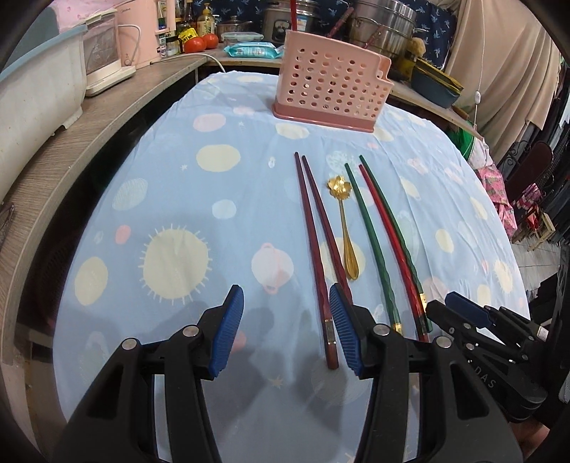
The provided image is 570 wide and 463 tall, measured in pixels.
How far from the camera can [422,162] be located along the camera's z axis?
0.321 m

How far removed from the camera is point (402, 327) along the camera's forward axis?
160mm

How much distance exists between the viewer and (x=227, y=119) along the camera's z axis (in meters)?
0.287

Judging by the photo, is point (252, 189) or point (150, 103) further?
point (150, 103)

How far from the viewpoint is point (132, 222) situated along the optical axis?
17.6cm

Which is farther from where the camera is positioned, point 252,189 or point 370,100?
point 370,100

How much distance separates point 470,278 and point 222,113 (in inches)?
16.60

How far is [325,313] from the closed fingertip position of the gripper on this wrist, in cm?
5.1

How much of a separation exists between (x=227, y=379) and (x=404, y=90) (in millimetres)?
899

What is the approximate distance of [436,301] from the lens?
5.93 inches

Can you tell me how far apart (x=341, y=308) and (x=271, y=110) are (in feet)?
1.080

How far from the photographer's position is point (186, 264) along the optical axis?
16.4 cm

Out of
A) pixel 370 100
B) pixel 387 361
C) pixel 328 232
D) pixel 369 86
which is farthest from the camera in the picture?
pixel 370 100

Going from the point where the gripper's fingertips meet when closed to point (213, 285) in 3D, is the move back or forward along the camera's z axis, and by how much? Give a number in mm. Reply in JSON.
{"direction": "forward", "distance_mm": 30}

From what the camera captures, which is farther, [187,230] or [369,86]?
[369,86]

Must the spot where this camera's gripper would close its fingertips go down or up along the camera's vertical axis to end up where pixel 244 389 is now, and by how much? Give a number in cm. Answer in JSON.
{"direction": "down", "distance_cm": 7.5}

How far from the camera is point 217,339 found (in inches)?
2.86

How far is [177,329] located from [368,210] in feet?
0.714

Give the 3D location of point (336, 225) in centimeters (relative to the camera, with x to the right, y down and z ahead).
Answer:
(4.9, -0.5, 21.1)

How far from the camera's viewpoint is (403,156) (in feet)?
1.038

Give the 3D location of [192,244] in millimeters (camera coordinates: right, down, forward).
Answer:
(-79, 11, 175)

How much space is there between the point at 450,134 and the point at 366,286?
3.373 ft

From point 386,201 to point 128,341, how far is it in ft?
0.873

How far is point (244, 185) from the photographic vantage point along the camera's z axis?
0.727 feet

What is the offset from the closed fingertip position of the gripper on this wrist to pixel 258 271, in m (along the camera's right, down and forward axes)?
(-0.021, -0.002, 0.042)

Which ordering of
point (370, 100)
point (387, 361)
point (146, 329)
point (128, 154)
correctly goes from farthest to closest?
point (370, 100) > point (128, 154) > point (146, 329) > point (387, 361)

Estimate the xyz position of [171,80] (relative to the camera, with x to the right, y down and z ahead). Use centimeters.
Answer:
(-22.6, -29.9, 31.6)
